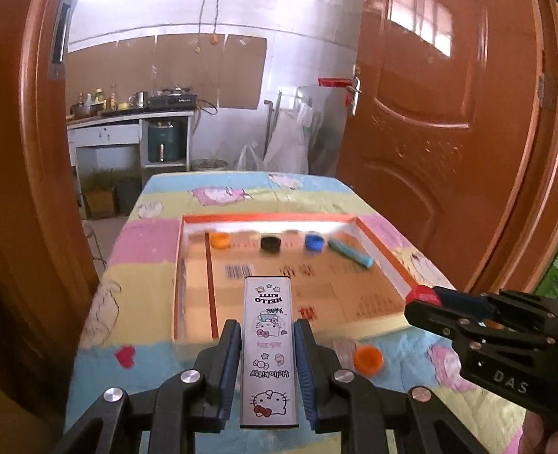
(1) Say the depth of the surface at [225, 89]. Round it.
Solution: Approx. 73 inches
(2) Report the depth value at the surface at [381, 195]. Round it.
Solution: Approx. 37 inches
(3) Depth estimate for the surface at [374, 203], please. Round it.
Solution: Approx. 38 inches
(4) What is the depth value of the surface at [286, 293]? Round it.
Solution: Approx. 5 inches
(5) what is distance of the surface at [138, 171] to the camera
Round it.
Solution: Approx. 68 inches
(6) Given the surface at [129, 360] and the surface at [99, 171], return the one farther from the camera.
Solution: The surface at [99, 171]
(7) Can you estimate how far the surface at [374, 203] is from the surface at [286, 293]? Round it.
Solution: Approx. 36 inches
